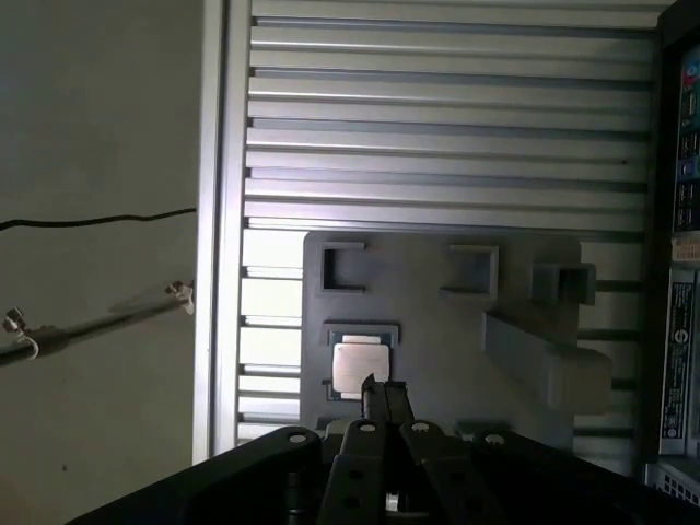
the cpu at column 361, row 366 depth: 33 centimetres
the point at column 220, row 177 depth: 35 centimetres
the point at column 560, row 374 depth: 20 centimetres
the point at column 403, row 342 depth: 34 centimetres
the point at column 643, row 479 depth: 34 centimetres
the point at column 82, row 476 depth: 121 centimetres
